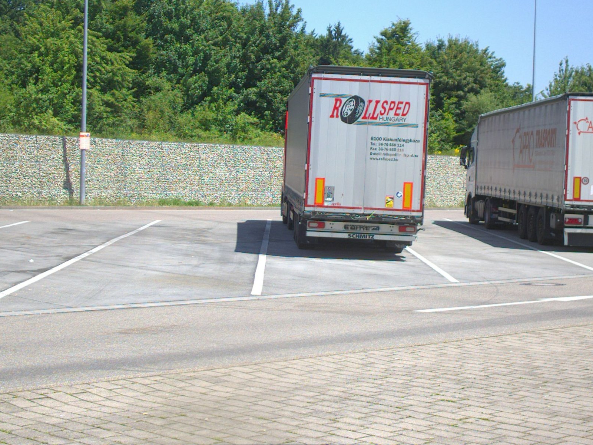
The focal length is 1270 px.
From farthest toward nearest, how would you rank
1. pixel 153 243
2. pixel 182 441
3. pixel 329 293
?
pixel 153 243 > pixel 329 293 > pixel 182 441

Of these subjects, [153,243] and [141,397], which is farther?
[153,243]

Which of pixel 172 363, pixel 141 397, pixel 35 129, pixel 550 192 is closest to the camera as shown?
pixel 141 397

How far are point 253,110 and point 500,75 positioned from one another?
18391 millimetres

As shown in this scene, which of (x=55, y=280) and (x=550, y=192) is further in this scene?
(x=550, y=192)

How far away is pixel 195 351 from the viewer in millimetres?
11820

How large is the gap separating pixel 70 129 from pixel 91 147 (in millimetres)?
2243

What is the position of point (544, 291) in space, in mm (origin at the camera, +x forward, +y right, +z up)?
(20277, 3947, -1089)

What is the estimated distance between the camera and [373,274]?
23.4m

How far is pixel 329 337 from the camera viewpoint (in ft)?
43.1

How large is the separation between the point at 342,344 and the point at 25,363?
3321 millimetres

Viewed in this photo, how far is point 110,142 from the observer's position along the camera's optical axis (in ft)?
163

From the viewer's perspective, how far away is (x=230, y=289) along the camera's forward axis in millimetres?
19486

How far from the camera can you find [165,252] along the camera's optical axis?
86.0 ft

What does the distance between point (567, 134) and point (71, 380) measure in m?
25.0

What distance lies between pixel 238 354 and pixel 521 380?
297 cm

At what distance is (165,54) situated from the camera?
182 feet

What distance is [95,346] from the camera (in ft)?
40.0

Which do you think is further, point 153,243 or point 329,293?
point 153,243

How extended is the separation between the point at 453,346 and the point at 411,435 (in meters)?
3.95

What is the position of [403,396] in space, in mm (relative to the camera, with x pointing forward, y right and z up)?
(8798, 737, -1193)

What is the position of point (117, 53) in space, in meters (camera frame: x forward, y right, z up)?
(53.52, -7.56, 7.06)

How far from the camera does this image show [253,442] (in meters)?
7.12
